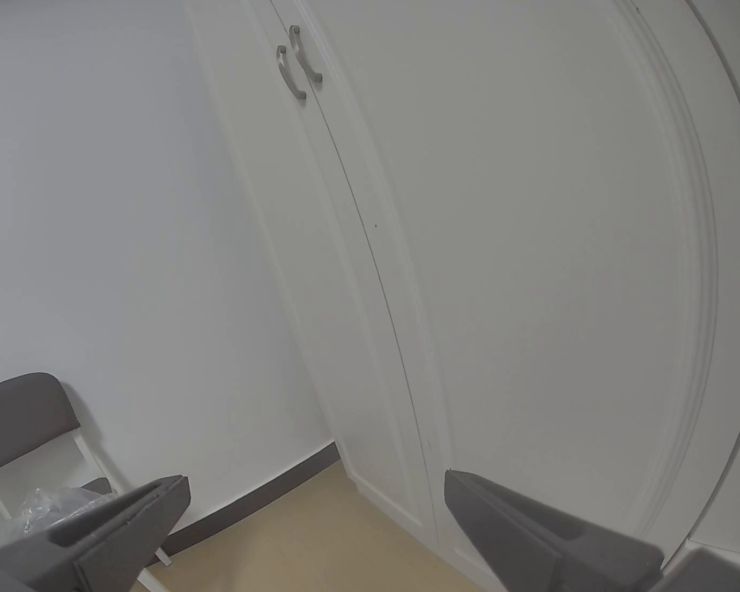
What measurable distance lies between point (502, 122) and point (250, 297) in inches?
32.31

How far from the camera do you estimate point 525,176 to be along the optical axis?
0.214 metres

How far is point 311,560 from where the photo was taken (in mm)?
559

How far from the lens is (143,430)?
1.907 ft

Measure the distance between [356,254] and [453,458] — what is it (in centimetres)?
34.3

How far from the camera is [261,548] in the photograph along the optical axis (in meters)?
0.603

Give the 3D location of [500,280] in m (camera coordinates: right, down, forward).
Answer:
(0.125, -0.017, 0.261)

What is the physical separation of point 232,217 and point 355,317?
62.6 centimetres

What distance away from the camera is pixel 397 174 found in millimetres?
308

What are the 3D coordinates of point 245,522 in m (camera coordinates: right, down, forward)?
(-0.418, 0.811, 0.715)

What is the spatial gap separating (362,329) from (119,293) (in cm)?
70.8

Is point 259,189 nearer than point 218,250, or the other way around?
point 259,189

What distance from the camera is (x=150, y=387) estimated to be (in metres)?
0.617

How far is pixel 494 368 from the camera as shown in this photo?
291 millimetres

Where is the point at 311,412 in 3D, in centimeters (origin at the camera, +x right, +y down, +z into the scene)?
(-20.8, 43.3, 95.3)

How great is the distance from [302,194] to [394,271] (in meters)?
0.224

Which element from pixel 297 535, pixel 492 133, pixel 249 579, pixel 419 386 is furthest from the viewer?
pixel 297 535

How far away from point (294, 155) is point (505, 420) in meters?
0.493

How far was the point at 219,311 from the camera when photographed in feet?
2.547

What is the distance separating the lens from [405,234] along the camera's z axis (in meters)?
0.331

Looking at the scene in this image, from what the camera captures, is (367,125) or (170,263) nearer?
(367,125)

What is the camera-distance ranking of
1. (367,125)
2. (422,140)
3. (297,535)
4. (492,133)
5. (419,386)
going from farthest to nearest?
(297,535) → (419,386) → (367,125) → (422,140) → (492,133)

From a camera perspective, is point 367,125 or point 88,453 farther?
point 88,453
